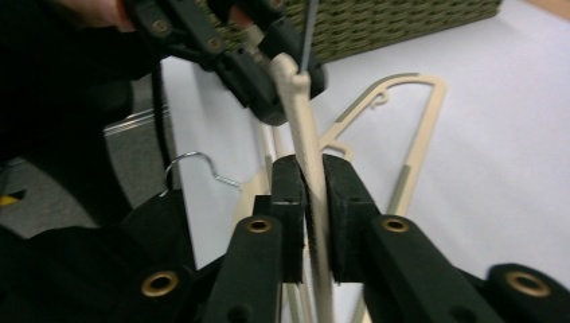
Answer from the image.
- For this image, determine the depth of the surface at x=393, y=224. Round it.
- It's about 7 cm away.
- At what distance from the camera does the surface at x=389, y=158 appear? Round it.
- 26 cm.
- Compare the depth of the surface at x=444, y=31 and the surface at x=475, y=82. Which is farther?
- The surface at x=444, y=31 sits farther back.
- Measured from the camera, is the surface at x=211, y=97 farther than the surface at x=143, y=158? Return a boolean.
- False
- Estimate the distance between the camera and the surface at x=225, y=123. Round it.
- The surface at x=225, y=123 sits about 30 cm away.
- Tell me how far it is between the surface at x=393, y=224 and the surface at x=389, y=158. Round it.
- Best guess: 20 cm.
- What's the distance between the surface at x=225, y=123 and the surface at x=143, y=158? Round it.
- The distance is about 95 cm.
